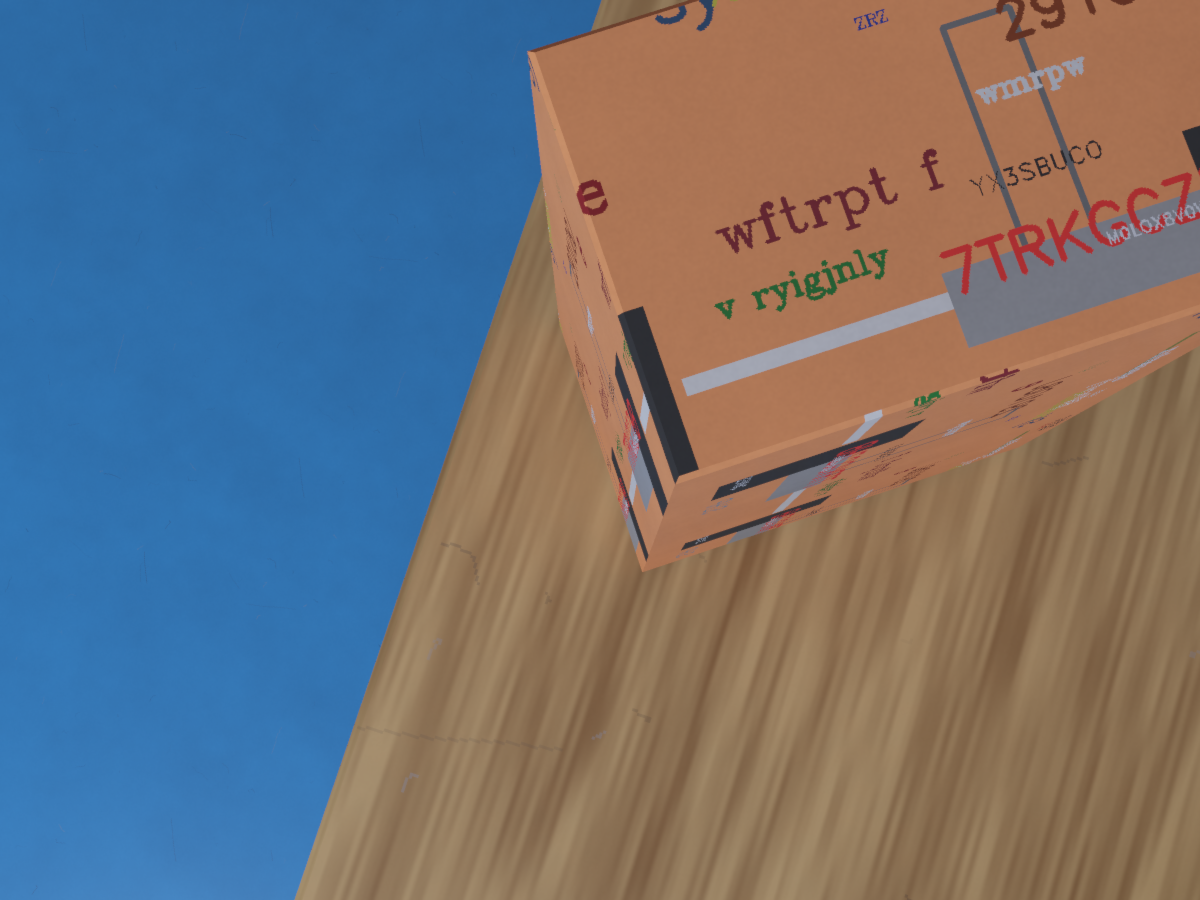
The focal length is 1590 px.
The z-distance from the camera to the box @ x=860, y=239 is 20.7 cm.
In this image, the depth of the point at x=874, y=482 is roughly 32.5 cm.
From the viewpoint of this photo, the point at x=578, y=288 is 26.5 cm away.
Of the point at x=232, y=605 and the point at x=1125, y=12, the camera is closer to the point at x=1125, y=12.
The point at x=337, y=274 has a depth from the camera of 118.8 cm.
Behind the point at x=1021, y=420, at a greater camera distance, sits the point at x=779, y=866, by 6.7 cm.
